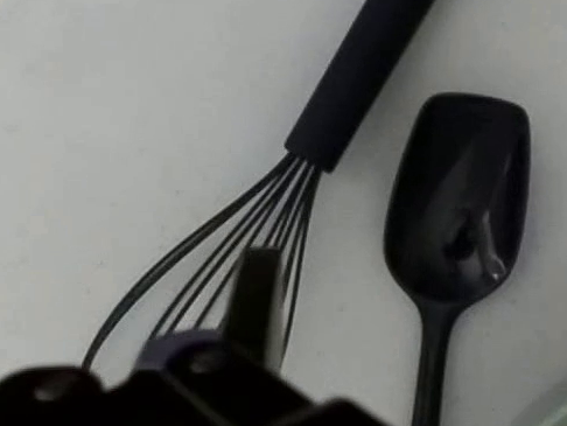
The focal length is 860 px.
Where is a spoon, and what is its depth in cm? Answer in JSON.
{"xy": [452, 237], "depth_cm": 31.1}
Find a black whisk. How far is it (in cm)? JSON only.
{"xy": [265, 220], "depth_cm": 33.9}
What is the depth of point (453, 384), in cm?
34.9
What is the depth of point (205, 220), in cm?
34.0
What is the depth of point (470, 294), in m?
0.320
